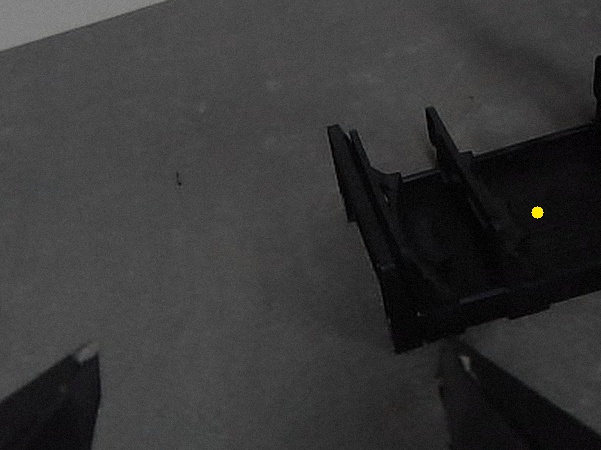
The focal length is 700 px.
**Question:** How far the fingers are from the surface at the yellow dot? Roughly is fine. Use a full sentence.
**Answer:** From the fingertips, the distance to the surface at the yellow dot comes to 14 inches.

